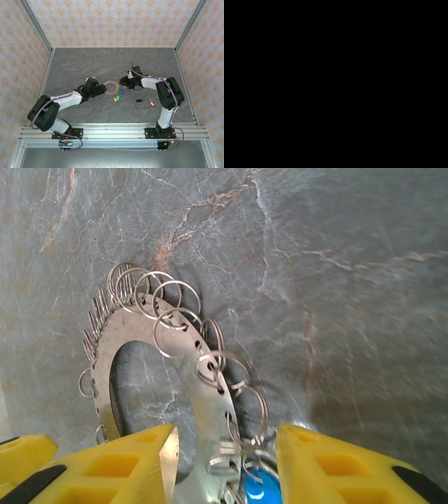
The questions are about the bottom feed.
lateral move to align with the blue tag seen at [260, 493] = Right by 0.014 m.
up-down alignment to the blue tag seen at [260, 493], tool frame = Down by 0.041 m.
jaw tips to the blue tag seen at [260, 493] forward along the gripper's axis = 0.007 m.
